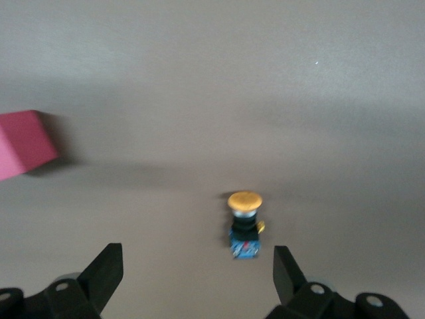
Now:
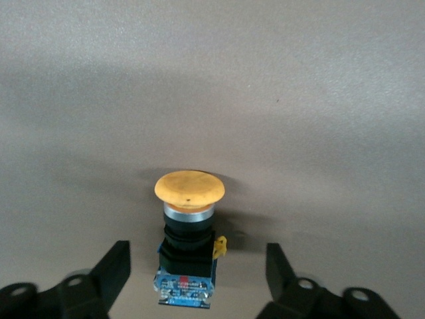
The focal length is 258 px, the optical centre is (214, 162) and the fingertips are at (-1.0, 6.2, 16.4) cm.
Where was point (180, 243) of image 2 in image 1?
[242, 226]
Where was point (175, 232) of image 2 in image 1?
[239, 222]
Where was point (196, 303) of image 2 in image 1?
[251, 256]
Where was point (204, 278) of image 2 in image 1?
[255, 241]
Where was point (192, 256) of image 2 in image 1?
[248, 232]
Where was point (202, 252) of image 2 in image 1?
[253, 230]
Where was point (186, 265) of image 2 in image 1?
[246, 237]
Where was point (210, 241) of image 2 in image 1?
[255, 225]
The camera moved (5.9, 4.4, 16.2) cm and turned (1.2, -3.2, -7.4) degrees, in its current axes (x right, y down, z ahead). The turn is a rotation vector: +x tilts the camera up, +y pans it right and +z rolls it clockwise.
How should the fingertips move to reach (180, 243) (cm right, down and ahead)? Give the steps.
In image 1: (242, 226)
Lens distortion: small
Corrected for the turn = (242, 226) rotated by (-1.2, 3.2, 7.4) degrees = (248, 236)
Parallax in x = 248 - 180 = 68 px
Pixels from centre = 248 - 214 = 34 px
Depth = (focal length × move right - pixels from centre × move ahead) / parallax = (258 × 5.9 - 34 × 16.2) / 68 = (1522.2 - 550.8) / 68 = 971.4 / 68 = 14.3 cm
Right of the camera = (x - centre x) × depth / focal length = (180 - 214) × 14.3 / 258 = -1.9 cm
Down from the camera = (y - centre y) × depth / focal length = (243 - 162) × 14.3 / 258 = 4.5 cm
From the fingertips = (right, down, depth) - fingertips = (-1.9, 4.5, 14.3) - (-1.0, 6.2, 16.4) = (-0.9, -1.7, -2.1) cm
Would the fingertips close on that exact spot? no
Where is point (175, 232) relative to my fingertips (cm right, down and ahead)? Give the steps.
In image 1: (239, 222)
Lens distortion: small
Corrected for the turn = (239, 222) rotated by (-1.2, 3.2, 7.4) degrees = (245, 232)
Parallax in x = 245 - 175 = 70 px
Pixels from centre = 245 - 214 = 31 px
Depth = (focal length × move right - pixels from centre × move ahead) / parallax = (258 × 5.9 - 31 × 16.2) / 70 = (1522.2 - 502.2) / 70 = 1020 / 70 = 14.6 cm
Right of the camera = (x - centre x) × depth / focal length = (175 - 214) × 14.6 / 258 = -2.2 cm
Down from the camera = (y - centre y) × depth / focal length = (232 - 162) × 14.6 / 258 = 4.0 cm
From the fingertips = (right, down, depth) - fingertips = (-2.2, 4.0, 14.6) - (-1.0, 6.2, 16.4) = (-1.2, -2.2, -1.8) cm
Would the fingertips close on that exact spot? no
